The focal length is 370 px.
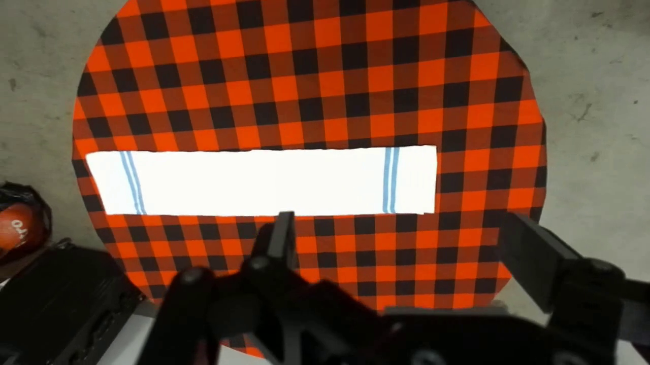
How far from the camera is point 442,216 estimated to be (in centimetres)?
71.7

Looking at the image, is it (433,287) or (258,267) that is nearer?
(258,267)

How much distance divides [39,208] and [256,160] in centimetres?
155.5

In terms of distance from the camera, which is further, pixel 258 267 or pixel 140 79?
pixel 140 79

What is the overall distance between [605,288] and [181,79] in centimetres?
66.6

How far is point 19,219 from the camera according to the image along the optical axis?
1.62 meters

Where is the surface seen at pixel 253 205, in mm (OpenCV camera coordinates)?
(-142, 45, 745)

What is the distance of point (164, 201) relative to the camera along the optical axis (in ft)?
2.49

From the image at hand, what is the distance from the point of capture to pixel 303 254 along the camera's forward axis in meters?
0.79

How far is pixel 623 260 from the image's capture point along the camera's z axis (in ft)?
5.24

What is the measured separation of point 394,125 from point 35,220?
1.78 metres

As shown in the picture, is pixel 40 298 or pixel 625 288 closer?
pixel 625 288

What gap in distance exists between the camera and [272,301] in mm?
102

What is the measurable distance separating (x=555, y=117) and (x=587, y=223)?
1.634 ft

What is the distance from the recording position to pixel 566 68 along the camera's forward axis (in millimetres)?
1309

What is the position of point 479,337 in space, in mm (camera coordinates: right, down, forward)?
(37, 37, 89)

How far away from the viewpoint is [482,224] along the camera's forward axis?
716mm

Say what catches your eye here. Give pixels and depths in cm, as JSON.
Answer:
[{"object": "white cloth", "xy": [263, 183], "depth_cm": 72.0}]
